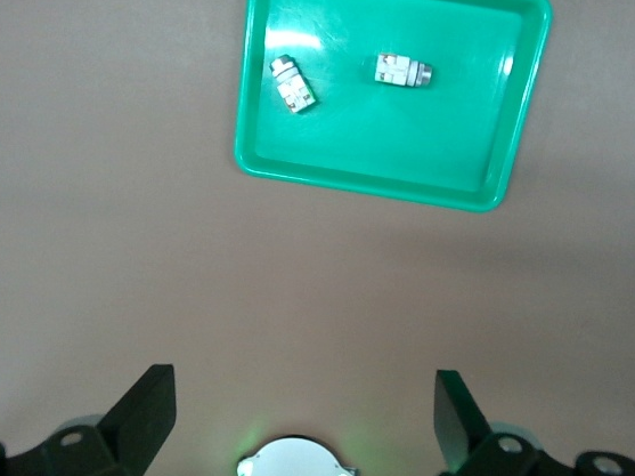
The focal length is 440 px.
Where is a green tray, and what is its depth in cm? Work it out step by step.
Pixel: (434, 144)
Edge pixels: (243, 59), (528, 104)
Apparent span = sqrt((528 - 243)**2 + (104 - 59)**2) = 289 px
True span ~ 33.5 cm
Distance from the camera = focal length * true span / apparent span = 440 * 33.5 / 289 = 51.0 cm
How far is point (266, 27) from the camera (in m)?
0.522
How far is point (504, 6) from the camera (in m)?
0.497
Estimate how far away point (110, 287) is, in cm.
63.5
